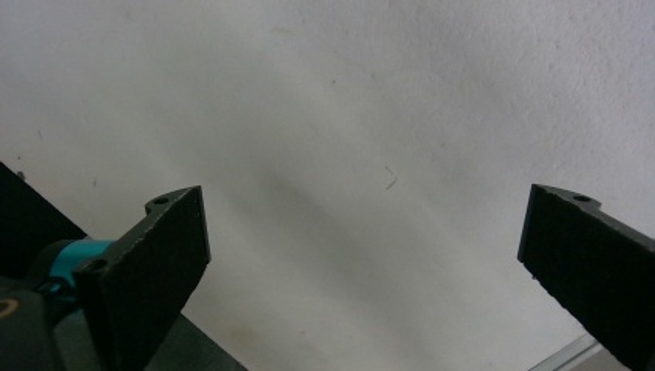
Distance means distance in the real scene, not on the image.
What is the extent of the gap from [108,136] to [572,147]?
0.174 metres

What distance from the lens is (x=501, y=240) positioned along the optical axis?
135mm

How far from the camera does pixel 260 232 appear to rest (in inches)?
5.24

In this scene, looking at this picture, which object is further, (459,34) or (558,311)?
(558,311)

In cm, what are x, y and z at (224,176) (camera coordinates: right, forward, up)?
(-3.9, 12.8, 0.3)

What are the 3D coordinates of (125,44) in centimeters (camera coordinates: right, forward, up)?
(-7.1, 11.7, 4.9)

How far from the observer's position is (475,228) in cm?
13.4

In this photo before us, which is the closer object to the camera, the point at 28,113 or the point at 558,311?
the point at 28,113

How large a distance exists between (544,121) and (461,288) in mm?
73

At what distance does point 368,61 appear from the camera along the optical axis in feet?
0.391

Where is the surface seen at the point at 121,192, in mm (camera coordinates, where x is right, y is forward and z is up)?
(-79, 129, -3)

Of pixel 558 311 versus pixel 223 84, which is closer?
pixel 223 84

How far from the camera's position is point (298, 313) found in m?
0.141

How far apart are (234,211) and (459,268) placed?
9.4 centimetres

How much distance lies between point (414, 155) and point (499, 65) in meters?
0.043

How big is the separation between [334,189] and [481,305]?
0.080 meters

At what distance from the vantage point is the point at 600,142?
126 mm

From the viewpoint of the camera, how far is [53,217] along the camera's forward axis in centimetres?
13.1

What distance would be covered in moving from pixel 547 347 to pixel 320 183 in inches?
4.88

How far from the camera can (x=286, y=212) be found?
131 millimetres

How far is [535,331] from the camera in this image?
0.475ft
